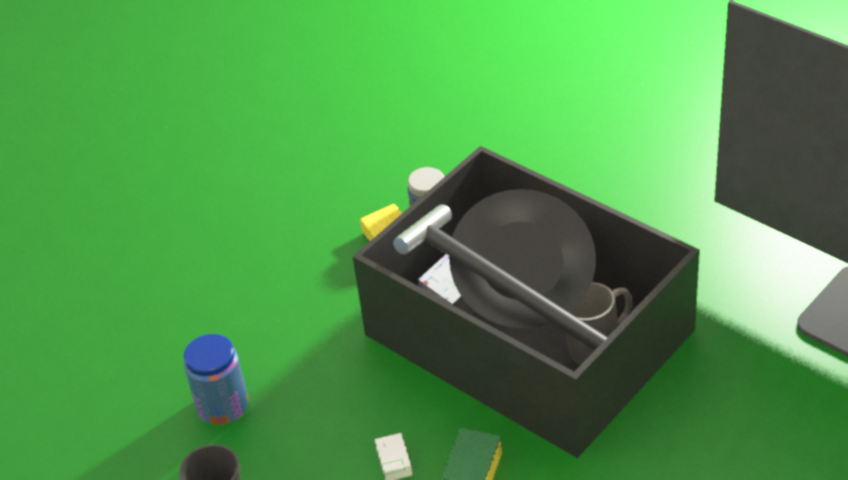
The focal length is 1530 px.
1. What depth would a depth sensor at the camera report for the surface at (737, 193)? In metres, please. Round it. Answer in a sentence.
I'd estimate 2.3 m.
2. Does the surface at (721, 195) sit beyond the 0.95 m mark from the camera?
Yes
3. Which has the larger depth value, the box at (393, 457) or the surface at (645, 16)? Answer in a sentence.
The farther one is the surface at (645, 16).
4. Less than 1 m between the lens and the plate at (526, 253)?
No
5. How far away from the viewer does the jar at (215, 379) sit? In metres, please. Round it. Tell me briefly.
Estimated at 2.2 m.
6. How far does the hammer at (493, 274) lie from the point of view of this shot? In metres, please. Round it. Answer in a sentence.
The camera is 2.2 m from the hammer at (493, 274).
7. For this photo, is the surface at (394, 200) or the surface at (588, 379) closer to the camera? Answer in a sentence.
That would be the surface at (588, 379).
